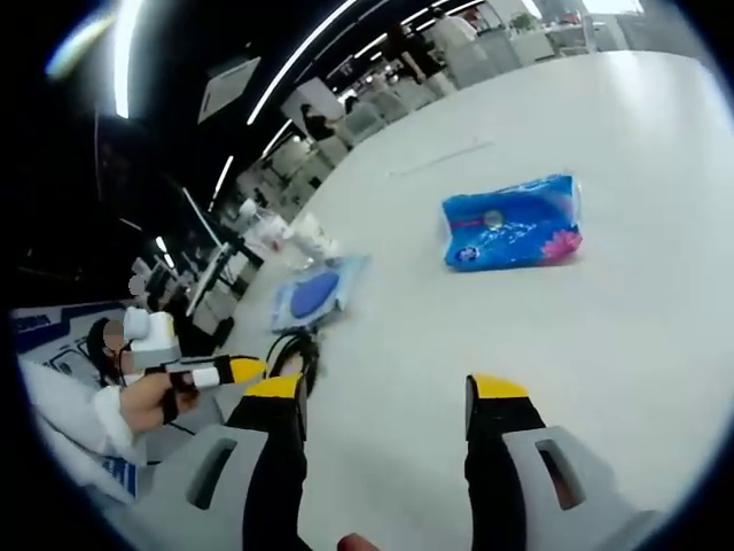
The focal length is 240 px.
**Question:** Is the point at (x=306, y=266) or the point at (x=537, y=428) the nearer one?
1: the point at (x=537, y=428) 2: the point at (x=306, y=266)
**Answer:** 1

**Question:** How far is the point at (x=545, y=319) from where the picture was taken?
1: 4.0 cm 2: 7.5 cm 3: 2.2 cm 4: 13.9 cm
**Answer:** 4

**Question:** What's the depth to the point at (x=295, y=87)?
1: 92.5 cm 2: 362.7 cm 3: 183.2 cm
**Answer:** 2

